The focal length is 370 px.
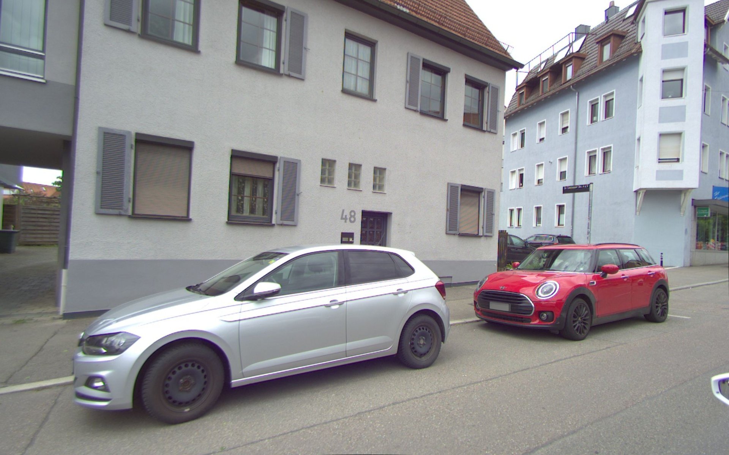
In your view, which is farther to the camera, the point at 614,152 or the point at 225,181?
the point at 614,152

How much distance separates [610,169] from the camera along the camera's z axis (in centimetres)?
2160

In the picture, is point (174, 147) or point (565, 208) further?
point (565, 208)

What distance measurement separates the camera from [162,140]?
6.86 metres

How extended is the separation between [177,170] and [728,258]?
30.1 m

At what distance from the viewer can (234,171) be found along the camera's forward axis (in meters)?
7.71

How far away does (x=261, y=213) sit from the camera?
337 inches

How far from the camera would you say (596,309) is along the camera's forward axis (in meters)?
6.10

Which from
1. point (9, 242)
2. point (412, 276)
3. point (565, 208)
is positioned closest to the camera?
point (412, 276)

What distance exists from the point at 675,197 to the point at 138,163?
2384 centimetres

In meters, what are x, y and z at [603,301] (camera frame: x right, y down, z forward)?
(3.89, 1.13, 6.14)

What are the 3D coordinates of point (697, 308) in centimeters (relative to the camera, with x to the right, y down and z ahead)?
(721, 164, 816)

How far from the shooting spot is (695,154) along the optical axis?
66.2ft

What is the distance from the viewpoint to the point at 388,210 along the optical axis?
9.67 metres

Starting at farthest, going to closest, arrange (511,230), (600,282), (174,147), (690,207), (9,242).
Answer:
(511,230)
(690,207)
(9,242)
(174,147)
(600,282)

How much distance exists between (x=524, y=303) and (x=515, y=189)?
2675cm

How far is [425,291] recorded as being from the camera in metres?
4.55

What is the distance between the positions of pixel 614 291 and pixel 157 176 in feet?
27.2

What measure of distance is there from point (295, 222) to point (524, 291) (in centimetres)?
488

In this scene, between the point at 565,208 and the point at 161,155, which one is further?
the point at 565,208

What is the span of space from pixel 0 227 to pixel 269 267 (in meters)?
16.9

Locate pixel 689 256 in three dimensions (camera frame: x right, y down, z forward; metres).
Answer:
(17.21, 1.35, 19.97)

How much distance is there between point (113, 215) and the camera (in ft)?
21.3
